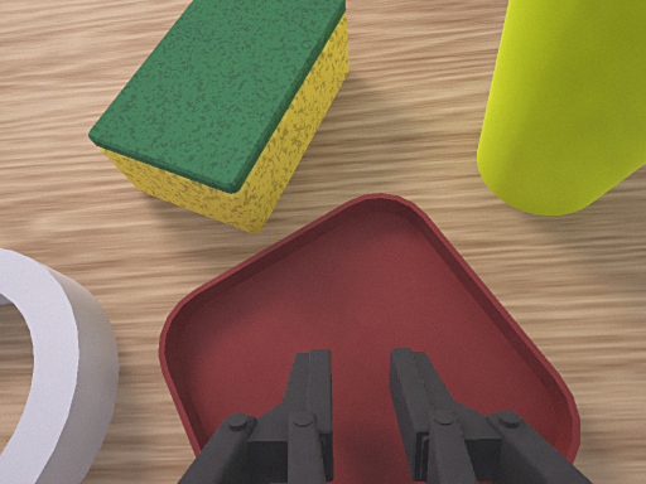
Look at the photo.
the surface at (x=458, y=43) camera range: 0.21 meters
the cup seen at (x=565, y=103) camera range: 0.11 meters
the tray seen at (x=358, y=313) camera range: 0.15 meters
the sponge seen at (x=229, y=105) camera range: 0.15 meters
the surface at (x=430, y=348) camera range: 0.14 meters
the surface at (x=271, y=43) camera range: 0.16 meters
